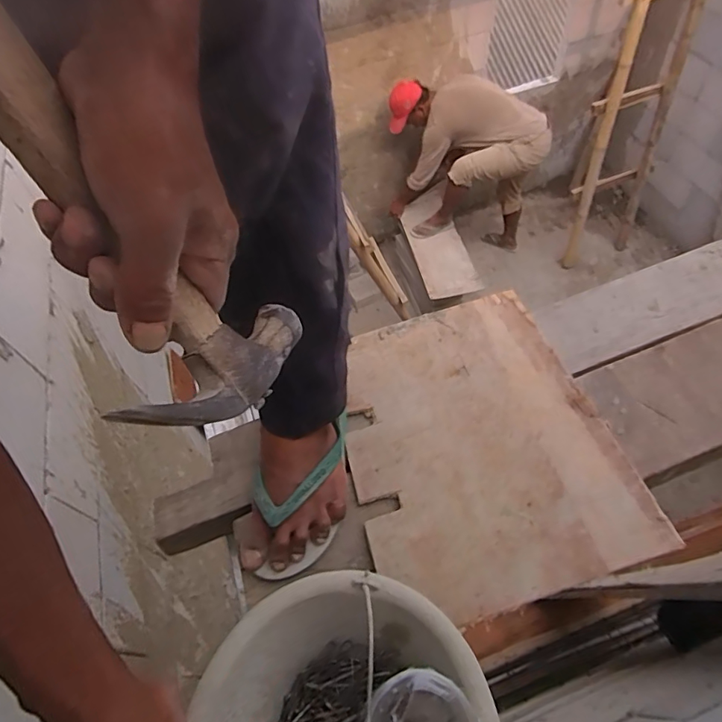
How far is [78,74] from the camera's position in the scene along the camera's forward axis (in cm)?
21.7

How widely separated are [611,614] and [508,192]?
6.900 ft

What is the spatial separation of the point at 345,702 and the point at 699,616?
1159mm

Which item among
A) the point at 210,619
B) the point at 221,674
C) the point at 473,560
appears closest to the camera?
the point at 221,674

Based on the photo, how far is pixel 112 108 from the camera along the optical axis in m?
0.203

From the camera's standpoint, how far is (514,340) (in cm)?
66.8

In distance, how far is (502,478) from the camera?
21.48 inches

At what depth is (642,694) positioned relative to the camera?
1.025 meters

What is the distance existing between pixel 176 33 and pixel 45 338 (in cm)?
116.5

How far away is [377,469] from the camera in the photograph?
1.902 ft

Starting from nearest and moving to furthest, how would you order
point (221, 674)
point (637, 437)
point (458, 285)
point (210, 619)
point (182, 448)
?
point (221, 674) → point (637, 437) → point (210, 619) → point (182, 448) → point (458, 285)

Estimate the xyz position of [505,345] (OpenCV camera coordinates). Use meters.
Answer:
(0.196, -0.021, 0.663)

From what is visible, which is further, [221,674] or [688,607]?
[688,607]

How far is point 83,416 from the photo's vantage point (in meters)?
1.204

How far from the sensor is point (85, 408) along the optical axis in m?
1.239

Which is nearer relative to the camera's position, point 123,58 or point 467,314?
point 123,58

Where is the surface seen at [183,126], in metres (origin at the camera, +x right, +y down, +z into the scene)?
(-0.080, -0.105, 0.219)

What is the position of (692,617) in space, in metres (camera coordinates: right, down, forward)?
(0.834, 0.647, 1.226)

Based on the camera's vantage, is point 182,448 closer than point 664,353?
No

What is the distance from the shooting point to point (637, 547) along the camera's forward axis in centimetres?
48.8

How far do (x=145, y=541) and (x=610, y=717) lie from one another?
1.190 meters

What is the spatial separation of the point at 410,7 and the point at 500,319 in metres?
2.379

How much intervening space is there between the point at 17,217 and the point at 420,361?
120.8 centimetres
